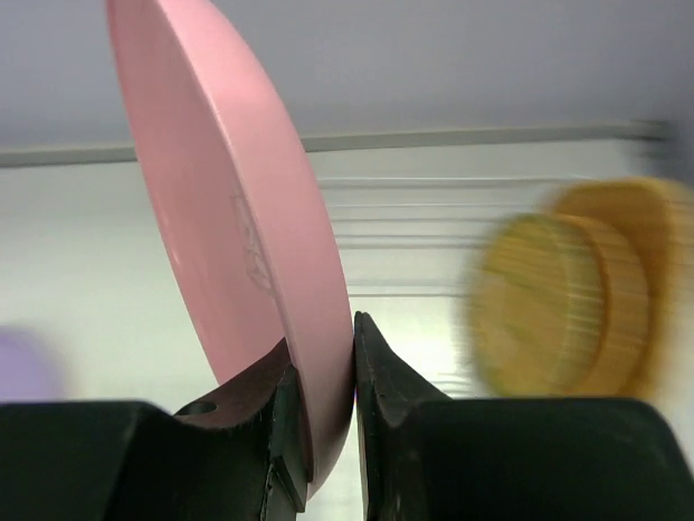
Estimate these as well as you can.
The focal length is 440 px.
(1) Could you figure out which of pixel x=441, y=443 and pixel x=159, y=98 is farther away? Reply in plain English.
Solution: Between pixel x=159, y=98 and pixel x=441, y=443, the one that lies farther from the camera is pixel x=159, y=98.
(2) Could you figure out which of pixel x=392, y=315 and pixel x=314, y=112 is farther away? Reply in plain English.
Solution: Between pixel x=314, y=112 and pixel x=392, y=315, the one that lies farther from the camera is pixel x=314, y=112.
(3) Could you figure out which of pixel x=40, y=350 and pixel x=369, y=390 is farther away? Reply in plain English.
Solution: Between pixel x=369, y=390 and pixel x=40, y=350, the one that lies farther from the camera is pixel x=40, y=350.
